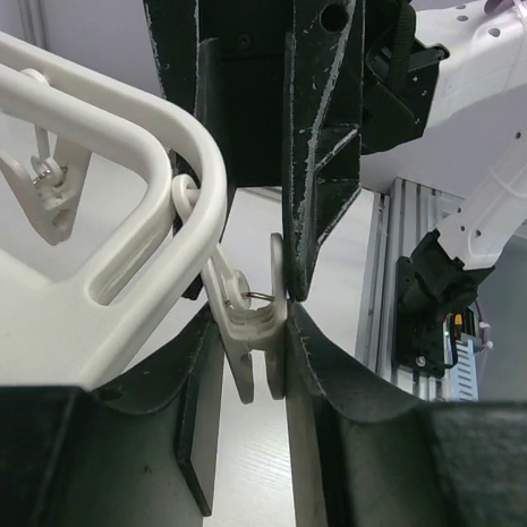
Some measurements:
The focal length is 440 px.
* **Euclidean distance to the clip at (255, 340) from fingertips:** 3 cm.
